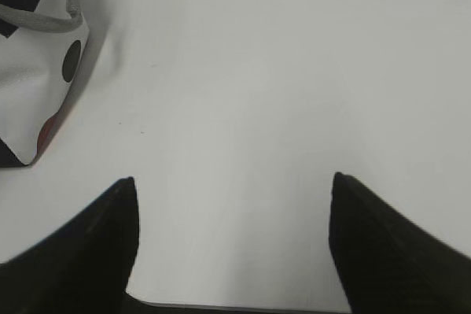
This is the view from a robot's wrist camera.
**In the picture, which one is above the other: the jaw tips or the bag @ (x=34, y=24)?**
The bag @ (x=34, y=24).

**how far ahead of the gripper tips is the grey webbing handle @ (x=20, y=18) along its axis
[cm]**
24.5 cm.

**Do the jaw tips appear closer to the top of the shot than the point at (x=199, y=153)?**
No.

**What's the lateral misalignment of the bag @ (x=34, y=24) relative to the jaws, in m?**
Left: 0.170 m.

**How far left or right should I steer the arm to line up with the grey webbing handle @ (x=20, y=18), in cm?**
Left: 17.7 cm.

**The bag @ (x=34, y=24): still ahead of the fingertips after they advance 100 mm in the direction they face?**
Yes.

